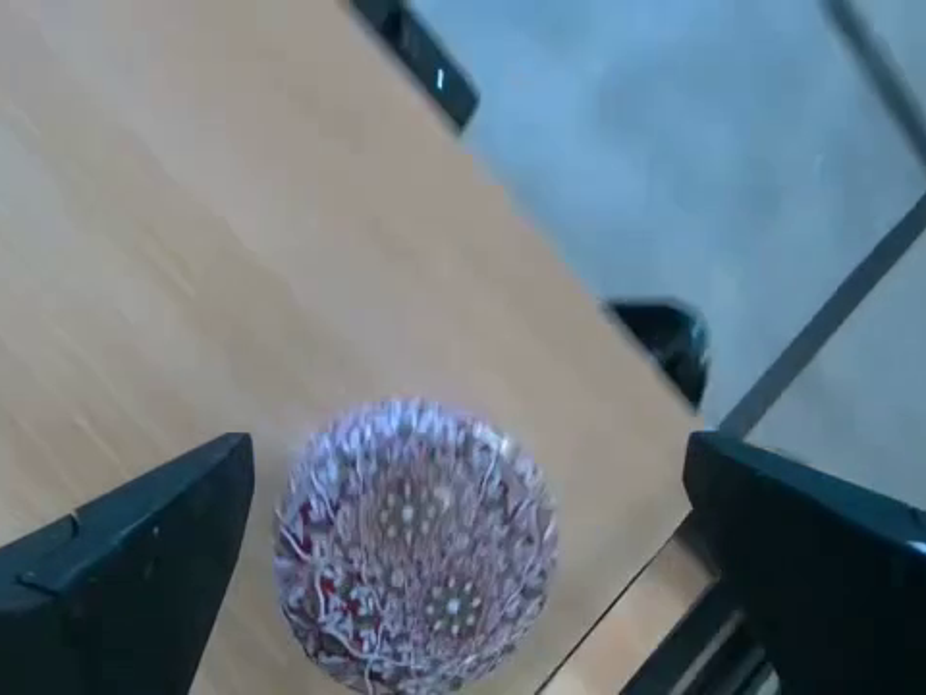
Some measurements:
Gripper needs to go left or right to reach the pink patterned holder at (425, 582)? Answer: Left, I think.
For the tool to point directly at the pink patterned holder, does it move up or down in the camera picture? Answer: Shift down.
